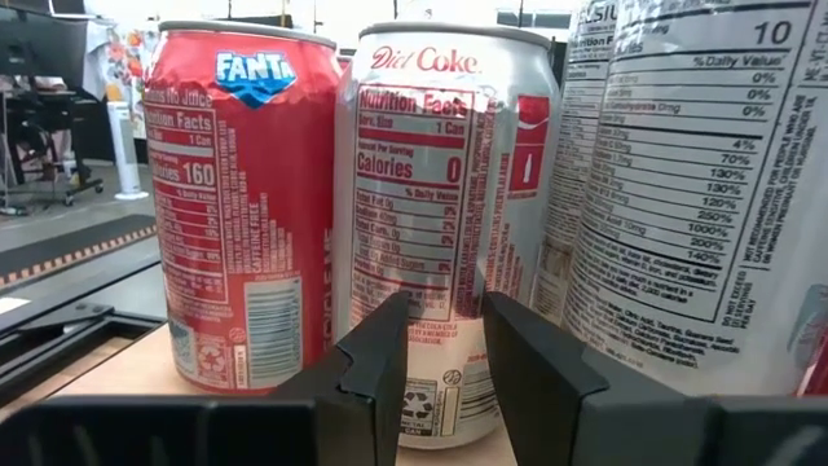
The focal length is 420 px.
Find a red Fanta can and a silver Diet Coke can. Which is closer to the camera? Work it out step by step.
Red Fanta can: pixel (246, 206), depth ≈ 12.4 cm
Silver Diet Coke can: pixel (440, 194), depth ≈ 10.2 cm
Depths: 10.2 < 12.4
Closer to the camera: silver Diet Coke can
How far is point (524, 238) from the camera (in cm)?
11.4
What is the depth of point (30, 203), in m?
3.37
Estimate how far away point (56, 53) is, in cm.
340.0
